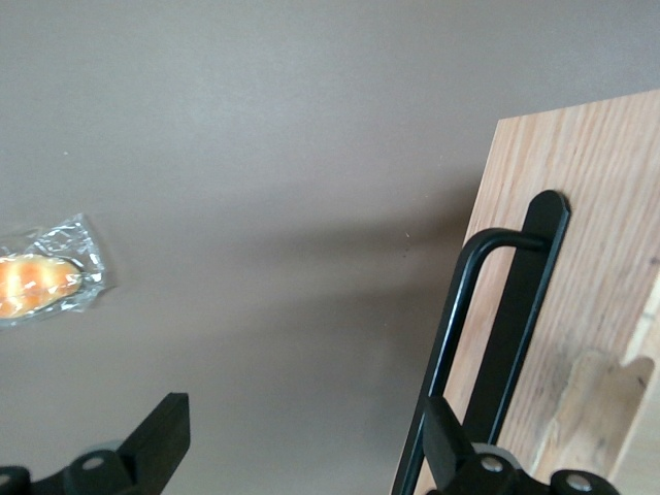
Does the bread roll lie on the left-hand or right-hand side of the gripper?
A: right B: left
B
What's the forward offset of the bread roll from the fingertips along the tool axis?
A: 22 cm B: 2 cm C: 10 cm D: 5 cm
A
